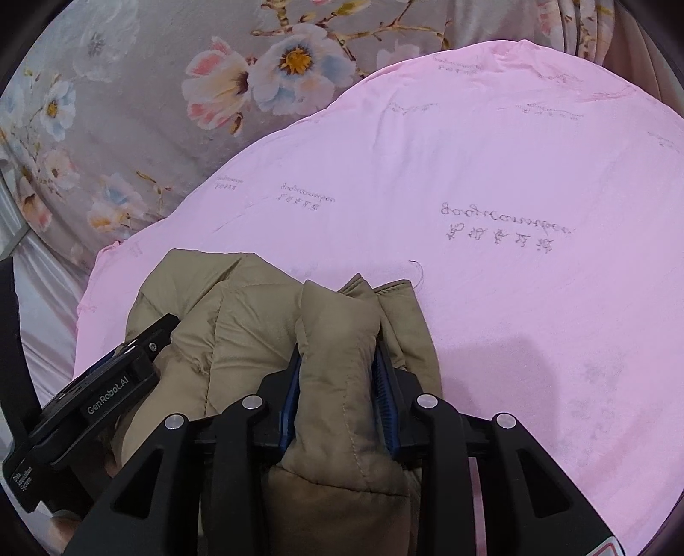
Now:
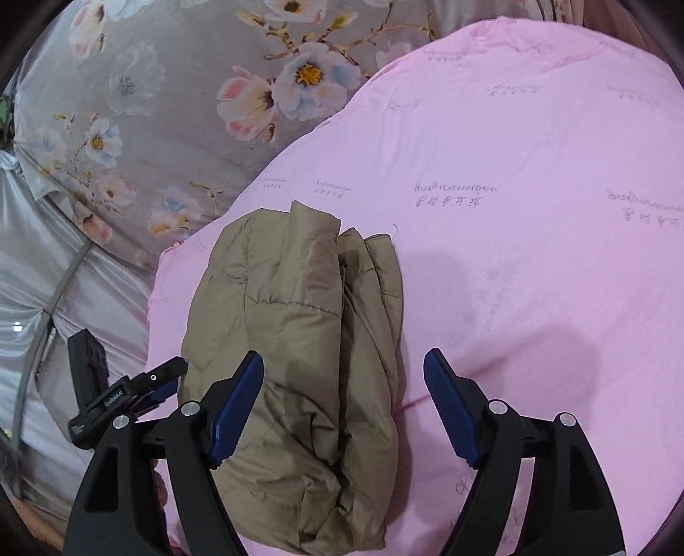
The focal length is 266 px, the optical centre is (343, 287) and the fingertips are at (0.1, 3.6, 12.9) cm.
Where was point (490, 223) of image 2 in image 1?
[569, 281]
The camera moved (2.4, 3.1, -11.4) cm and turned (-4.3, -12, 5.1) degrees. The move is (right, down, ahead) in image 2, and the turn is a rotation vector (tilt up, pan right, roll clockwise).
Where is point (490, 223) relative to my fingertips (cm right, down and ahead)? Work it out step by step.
In image 1: (569, 281)
Lens distortion: too large to triangulate
Depth: about 19.2 cm
Right of the camera: about 12.2 cm
Down from the camera: about -5.3 cm
Offset = (right, down, depth) - fingertips = (12.2, -5.3, 19.2) - (0.1, 3.6, 12.9) = (12.1, -8.9, 6.3) cm
If I closed now, would that point be between the fingertips? no
